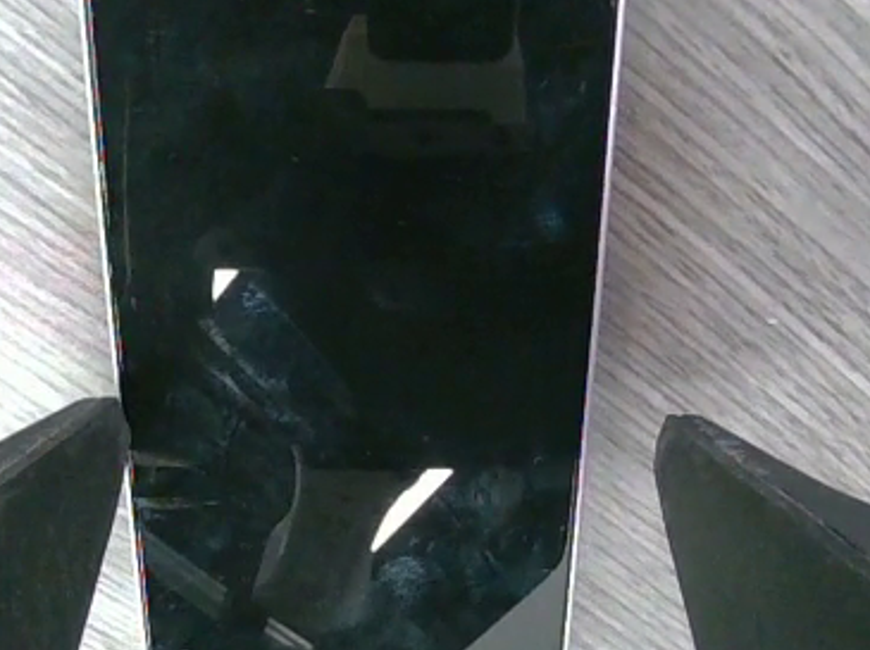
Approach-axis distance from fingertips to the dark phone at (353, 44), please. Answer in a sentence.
The along-axis distance from the fingertips to the dark phone at (353, 44) works out to 3.3 centimetres.
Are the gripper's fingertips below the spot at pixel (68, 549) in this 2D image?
No.
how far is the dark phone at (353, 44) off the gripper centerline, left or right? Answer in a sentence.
The lateral offset of the dark phone at (353, 44) from the gripper fingertips is 0.4 centimetres to the left.
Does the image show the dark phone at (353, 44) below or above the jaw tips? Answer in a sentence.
In the image, the dark phone at (353, 44) is above the jaw tips.
